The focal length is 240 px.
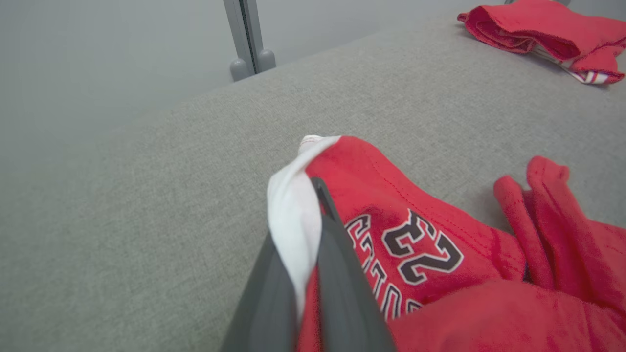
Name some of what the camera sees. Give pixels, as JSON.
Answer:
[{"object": "red panel", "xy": [415, 205]}]

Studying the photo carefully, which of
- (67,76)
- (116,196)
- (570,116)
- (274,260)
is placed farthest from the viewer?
(67,76)

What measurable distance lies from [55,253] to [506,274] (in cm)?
27.4

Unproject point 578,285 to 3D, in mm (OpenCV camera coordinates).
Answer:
(127, 55, 106)

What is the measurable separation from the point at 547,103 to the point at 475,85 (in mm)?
67

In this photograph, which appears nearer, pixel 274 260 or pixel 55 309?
pixel 274 260

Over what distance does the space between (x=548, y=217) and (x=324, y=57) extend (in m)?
0.273

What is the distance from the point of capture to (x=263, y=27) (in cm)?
52.1

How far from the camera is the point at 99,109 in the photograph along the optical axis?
1.493 feet

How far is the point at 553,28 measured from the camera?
0.264 meters

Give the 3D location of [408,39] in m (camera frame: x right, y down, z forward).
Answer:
(0.130, -0.174, 0.318)

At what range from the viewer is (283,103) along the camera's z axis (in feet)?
0.794

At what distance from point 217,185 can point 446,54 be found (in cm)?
29.6

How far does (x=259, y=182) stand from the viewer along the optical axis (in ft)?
0.589

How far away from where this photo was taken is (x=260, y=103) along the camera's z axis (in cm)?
24.5

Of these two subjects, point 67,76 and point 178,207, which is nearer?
point 178,207

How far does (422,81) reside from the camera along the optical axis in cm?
24.8

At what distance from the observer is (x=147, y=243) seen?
156mm
